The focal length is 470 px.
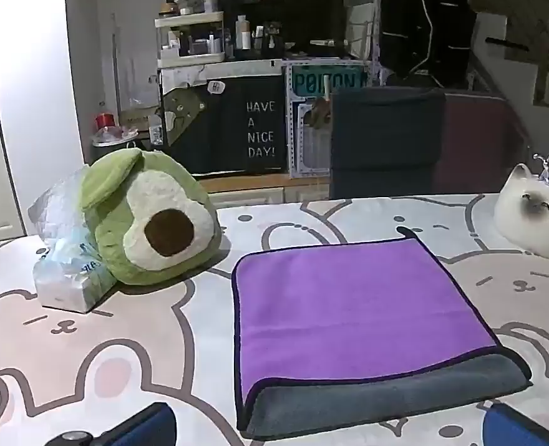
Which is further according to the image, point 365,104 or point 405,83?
point 405,83

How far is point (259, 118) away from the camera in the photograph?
2.344 meters

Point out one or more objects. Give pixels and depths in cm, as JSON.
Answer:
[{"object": "white ceramic cat", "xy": [543, 217], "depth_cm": 64.1}, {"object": "rabbit-print table cover", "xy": [18, 342], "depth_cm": 52.7}, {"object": "purple towel", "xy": [355, 309], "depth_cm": 55.4}, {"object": "dark chair", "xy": [386, 143], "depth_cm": 146.9}, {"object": "tissue pack", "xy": [72, 268], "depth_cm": 56.4}, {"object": "green avocado plush", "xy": [150, 217], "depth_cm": 61.0}]

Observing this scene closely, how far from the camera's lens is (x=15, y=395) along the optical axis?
0.443 metres

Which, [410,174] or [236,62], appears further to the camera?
[236,62]

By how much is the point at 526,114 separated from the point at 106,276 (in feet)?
8.190

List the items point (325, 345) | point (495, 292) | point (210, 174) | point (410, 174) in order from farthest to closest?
point (210, 174) → point (410, 174) → point (495, 292) → point (325, 345)

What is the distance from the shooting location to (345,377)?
1.477 feet

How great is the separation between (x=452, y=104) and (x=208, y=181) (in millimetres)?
1278

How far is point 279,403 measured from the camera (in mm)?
405

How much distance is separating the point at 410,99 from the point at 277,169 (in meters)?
1.131

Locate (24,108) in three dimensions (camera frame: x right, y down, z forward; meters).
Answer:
(-1.262, -0.619, 2.071)

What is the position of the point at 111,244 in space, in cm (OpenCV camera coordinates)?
(-21.6, 2.3, 59.1)

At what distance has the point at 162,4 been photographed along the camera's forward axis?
2371 millimetres

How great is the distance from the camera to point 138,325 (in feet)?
1.808

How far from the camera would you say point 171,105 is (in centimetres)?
228.7

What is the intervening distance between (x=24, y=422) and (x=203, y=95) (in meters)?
2.053

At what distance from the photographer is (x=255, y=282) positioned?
0.619 meters
